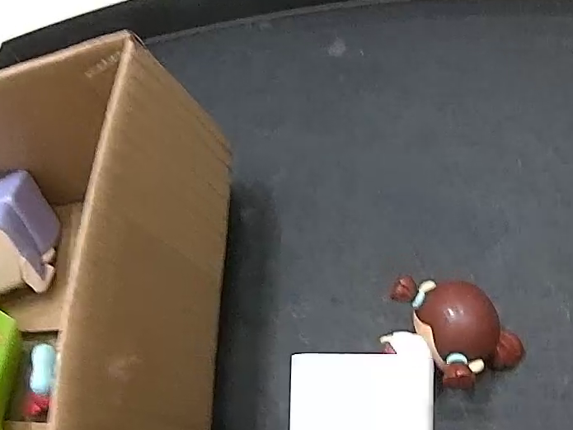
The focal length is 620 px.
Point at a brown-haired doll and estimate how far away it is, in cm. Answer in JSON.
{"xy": [457, 322], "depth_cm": 20.9}
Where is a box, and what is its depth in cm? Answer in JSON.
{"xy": [131, 166], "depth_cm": 18.1}
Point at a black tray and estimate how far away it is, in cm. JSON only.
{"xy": [539, 121], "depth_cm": 25.8}
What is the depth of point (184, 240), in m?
0.21
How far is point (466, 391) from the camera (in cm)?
22.6
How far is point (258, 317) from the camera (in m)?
0.25
